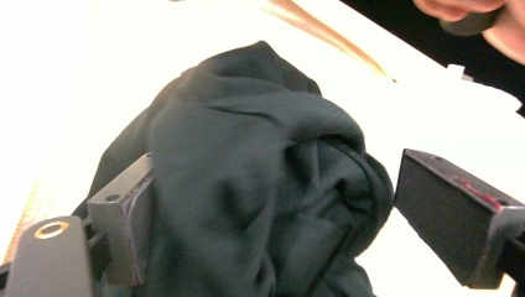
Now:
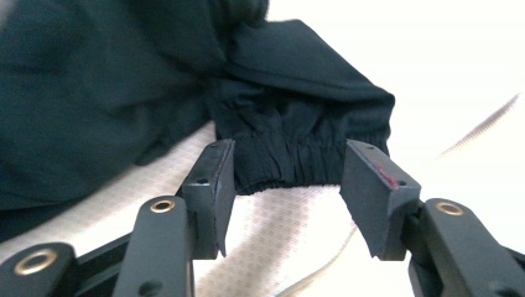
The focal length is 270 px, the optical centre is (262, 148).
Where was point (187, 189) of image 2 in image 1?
on the gripper
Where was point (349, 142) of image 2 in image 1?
on the gripper
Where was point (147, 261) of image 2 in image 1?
on the gripper
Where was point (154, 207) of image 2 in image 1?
on the gripper
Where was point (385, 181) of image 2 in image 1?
on the gripper
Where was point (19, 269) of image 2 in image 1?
on the gripper
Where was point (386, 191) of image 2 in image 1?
on the gripper
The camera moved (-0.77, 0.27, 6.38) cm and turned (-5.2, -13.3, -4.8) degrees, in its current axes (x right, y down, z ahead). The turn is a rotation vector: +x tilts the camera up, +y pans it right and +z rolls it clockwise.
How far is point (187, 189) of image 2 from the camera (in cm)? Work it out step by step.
Same point in image 1: it moves with the camera, so can't triangulate
Estimated depth ≈ 6.9 cm
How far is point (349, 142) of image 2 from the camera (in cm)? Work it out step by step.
Same point in image 1: it moves with the camera, so can't triangulate
Estimated depth ≈ 9.2 cm
